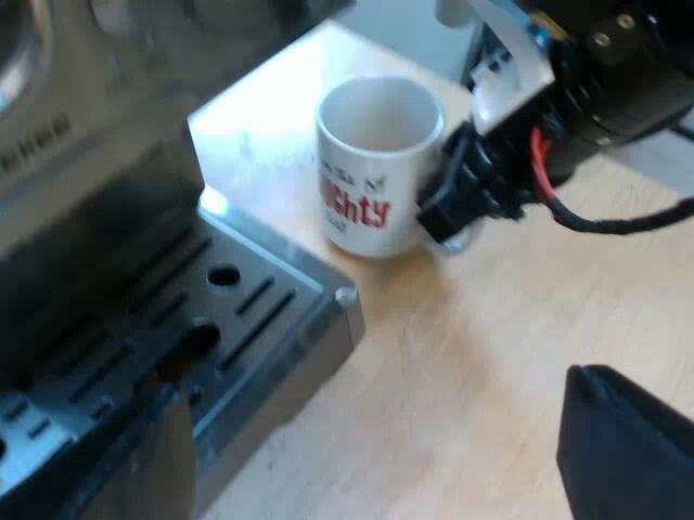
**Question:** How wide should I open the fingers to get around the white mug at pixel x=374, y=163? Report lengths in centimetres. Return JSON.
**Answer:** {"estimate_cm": 7.4}

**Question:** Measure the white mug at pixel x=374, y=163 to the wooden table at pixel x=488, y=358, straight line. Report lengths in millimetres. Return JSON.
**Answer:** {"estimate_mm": 153}

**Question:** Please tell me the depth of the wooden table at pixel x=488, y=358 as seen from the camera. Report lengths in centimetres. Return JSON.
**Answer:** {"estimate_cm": 43.7}

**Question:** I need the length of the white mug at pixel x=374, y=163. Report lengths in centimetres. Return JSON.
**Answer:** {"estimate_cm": 12.3}

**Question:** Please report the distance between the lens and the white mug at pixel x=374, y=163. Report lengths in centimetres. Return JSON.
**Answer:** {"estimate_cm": 38.4}

